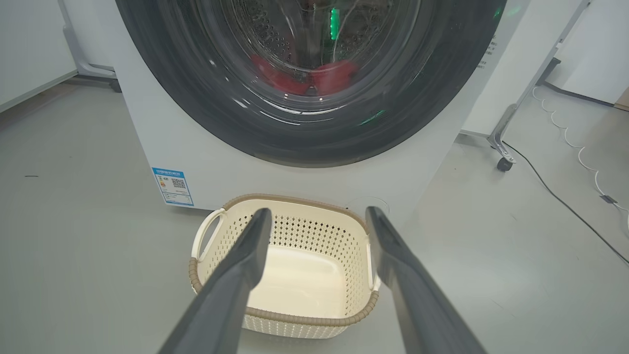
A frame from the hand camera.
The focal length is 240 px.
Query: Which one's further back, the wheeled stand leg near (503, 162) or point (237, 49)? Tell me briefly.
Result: Probably the wheeled stand leg near (503, 162).
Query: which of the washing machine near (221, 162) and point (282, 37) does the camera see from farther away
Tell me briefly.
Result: The washing machine near (221, 162) is the farther one.
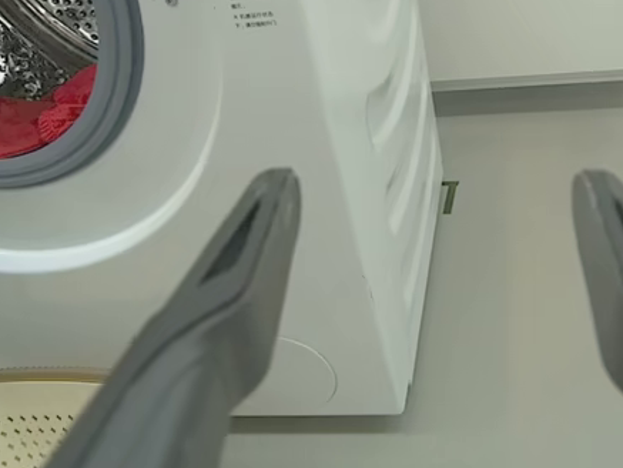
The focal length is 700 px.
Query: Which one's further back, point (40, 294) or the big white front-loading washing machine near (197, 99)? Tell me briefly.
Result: Probably point (40, 294).
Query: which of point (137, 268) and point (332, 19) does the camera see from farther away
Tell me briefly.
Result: Point (137, 268) is the farther one.
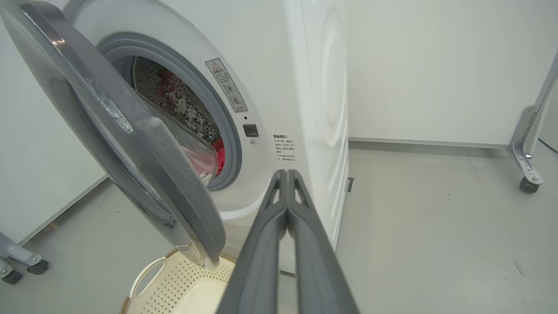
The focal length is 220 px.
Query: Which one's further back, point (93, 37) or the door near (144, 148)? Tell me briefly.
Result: Probably point (93, 37).
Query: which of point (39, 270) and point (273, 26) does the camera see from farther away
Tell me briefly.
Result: Point (39, 270) is the farther one.
